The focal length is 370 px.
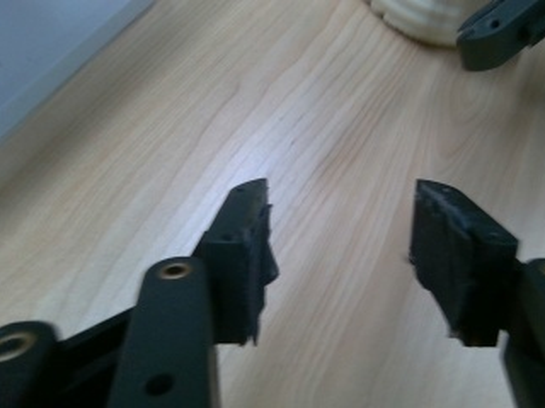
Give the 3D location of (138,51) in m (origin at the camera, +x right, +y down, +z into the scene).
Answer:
(-0.081, -0.093, 0.232)

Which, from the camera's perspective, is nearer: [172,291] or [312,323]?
[172,291]

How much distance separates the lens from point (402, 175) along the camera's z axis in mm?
208

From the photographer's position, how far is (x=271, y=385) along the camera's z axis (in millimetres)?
155

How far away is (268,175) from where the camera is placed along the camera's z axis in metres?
0.200

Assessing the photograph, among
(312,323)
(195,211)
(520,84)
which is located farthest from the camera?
(520,84)

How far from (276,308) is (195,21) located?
194mm

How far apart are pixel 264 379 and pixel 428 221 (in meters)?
0.103

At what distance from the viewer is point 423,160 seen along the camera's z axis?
0.703 feet

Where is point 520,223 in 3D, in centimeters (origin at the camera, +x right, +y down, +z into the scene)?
(14.3, 1.1, 20.1)

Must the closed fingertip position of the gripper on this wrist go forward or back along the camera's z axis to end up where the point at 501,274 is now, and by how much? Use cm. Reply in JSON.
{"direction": "back", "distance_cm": 4.1}

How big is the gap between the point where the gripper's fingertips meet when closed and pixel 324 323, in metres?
0.074

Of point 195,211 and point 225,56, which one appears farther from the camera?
point 225,56

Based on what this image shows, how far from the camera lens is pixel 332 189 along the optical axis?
20.0 cm

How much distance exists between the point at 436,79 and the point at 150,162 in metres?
0.195

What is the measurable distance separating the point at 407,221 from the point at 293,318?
3.20 inches

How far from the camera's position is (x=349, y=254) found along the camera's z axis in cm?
18.4

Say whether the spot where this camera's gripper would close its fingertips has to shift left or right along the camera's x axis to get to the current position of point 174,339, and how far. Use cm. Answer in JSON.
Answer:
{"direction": "left", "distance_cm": 3.5}

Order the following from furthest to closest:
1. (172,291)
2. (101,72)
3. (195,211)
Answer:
(101,72) → (195,211) → (172,291)

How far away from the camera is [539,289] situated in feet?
0.201

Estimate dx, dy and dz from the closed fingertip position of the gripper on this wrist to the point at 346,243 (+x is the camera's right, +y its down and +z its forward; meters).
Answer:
(0.018, 0.013, 0.074)

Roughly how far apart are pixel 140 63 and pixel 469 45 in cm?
18.3

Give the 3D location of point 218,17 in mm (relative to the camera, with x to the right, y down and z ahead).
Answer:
(-36, -126, 252)

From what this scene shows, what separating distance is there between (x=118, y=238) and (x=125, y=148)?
0.166 ft

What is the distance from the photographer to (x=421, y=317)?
0.567 ft

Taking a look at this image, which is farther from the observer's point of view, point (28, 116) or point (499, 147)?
point (499, 147)

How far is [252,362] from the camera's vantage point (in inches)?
6.25
